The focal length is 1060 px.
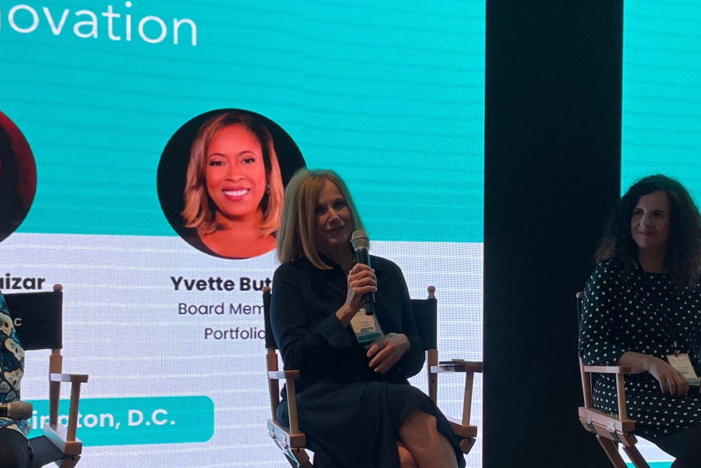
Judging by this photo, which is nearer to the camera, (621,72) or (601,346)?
(601,346)

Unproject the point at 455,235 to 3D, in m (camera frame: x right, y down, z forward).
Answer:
(0.38, 0.01, 3.76)

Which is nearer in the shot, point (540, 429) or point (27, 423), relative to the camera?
point (27, 423)

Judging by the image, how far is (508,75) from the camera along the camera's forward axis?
152 inches

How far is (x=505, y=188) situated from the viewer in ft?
12.5

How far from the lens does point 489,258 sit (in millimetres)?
3792

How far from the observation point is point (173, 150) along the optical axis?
3.58 m

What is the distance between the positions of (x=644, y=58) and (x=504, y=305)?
1069 mm

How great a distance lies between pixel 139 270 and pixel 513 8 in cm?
162

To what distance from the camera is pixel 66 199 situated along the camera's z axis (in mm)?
3474

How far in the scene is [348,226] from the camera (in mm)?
3096

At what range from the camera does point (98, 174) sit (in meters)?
3.51

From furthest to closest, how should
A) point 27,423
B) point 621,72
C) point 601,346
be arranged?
point 621,72
point 601,346
point 27,423

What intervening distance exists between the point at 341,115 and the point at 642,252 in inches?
44.5

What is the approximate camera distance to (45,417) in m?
3.50

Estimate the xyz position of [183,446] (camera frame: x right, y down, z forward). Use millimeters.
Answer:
(-545, 702, 3510)

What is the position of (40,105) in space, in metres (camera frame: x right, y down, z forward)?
(-0.97, -0.40, 3.49)

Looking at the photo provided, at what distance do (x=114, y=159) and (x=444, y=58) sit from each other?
1196mm

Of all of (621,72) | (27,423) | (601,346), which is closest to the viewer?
(27,423)

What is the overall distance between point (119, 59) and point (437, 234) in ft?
3.97

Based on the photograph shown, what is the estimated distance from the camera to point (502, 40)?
152 inches

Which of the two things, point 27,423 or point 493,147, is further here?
point 493,147

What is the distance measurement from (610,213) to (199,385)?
152 cm
